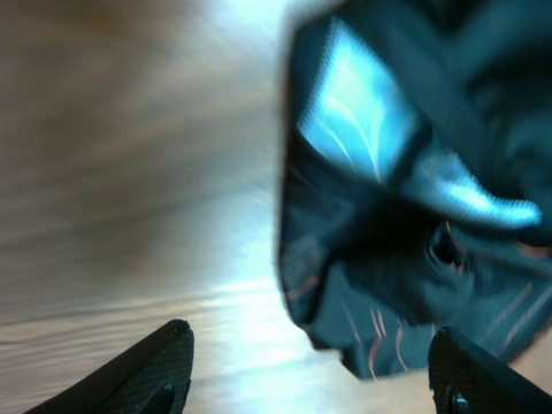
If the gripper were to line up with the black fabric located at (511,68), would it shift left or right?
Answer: right
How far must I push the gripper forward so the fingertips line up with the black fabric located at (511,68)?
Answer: approx. 0.110 metres
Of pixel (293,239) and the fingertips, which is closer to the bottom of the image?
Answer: the fingertips
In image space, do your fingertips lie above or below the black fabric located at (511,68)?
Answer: below
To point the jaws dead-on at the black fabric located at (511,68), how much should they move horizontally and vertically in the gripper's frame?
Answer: right 0.091 metres, then up 0.055 metres
